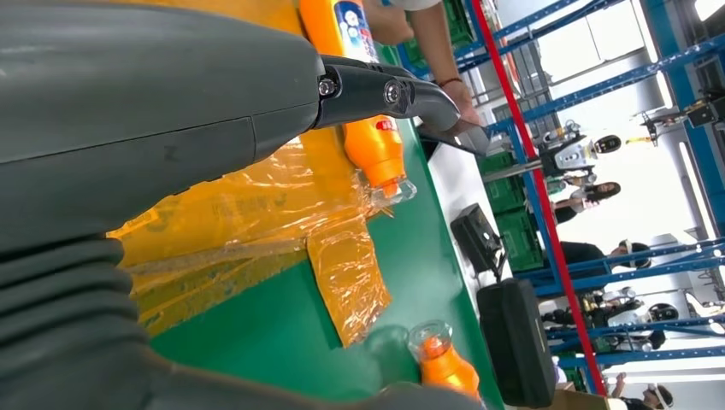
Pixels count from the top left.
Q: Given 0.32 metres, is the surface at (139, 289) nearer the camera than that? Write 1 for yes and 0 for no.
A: 1
